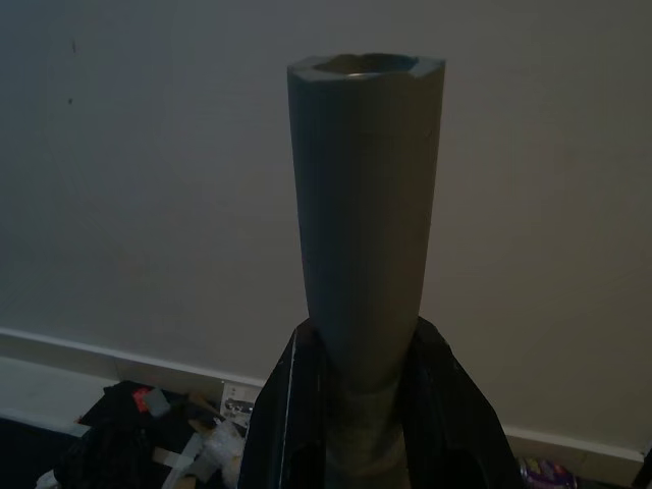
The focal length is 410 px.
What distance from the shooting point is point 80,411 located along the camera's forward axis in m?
0.87

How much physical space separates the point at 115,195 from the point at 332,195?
0.79m

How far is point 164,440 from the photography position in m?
0.81

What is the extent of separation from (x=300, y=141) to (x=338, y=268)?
0.02 metres

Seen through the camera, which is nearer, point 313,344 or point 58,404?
point 313,344

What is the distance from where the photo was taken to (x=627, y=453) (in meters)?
0.73

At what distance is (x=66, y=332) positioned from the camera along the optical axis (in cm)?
92.4

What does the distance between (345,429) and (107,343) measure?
97.4cm

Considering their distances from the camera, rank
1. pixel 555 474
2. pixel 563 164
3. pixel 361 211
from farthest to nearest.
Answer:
pixel 555 474 > pixel 563 164 > pixel 361 211

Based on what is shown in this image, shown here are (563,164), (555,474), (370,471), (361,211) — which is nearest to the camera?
(361,211)

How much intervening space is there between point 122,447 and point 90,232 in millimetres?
399

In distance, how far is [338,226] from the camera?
0.07m

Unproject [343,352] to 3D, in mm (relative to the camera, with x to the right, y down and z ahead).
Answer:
(4, 22, 79)

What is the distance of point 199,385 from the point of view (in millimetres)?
885

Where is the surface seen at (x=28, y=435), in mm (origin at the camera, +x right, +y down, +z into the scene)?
(-586, 389, 817)

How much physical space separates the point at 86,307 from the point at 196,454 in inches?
15.11

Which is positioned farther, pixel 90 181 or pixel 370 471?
pixel 90 181

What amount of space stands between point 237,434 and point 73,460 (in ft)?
0.88

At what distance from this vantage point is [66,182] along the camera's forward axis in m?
0.77

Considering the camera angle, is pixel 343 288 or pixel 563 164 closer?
pixel 343 288

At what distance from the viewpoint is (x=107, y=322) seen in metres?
0.88

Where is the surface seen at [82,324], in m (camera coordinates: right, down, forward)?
(-0.531, 0.187, 0.901)

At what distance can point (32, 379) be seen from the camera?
36.92 inches
